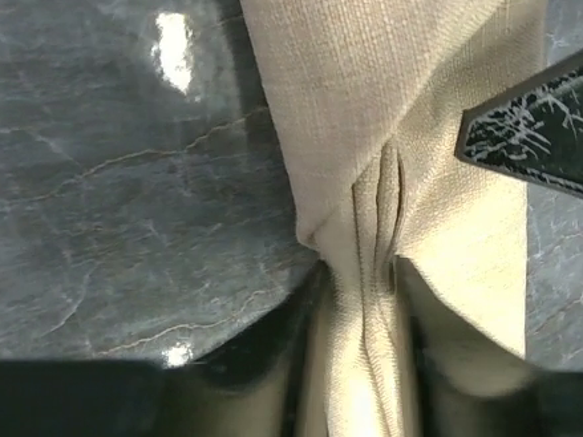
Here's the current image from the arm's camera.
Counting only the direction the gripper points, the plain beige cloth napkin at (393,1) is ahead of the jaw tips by 20 mm.
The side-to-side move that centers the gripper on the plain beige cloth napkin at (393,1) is 7 mm right.
